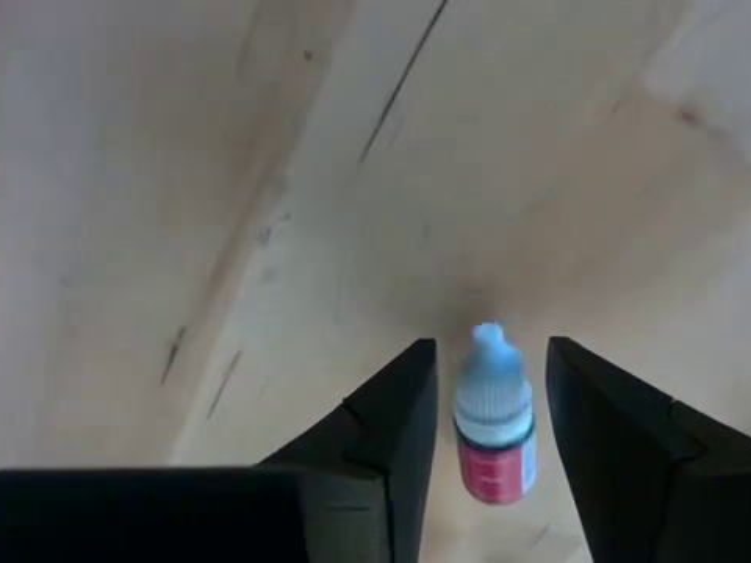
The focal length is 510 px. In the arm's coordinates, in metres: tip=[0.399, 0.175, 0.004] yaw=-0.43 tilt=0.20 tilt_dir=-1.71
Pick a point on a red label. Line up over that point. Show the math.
Red label: pixel (493, 474)
Where the gripper would land: (501, 363)
Error right in the picture ≈ 0.000 m
Error up in the picture ≈ -0.028 m
Picture right, in the arm's axes = (cos(yaw), sin(yaw)) = (cos(-0.43), sin(-0.43)) = (0.909, -0.417)
Picture up, in the arm's axes = (-sin(yaw), cos(yaw)) = (0.417, 0.909)
Move = error right * picture right + error up * picture up = 0.000 * (0.909, -0.417) + (-0.028) * (0.417, 0.909) = (-0.012, -0.025) m
New position = tip + move = (0.399, 0.175) + (-0.012, -0.025) = (0.387, 0.150) m
Distance to move = sqrt((-0.012)^2 + (-0.025)^2) = 0.028 m
Already lined up (within 0.02 m)? 0.028 >= 0.02, so no
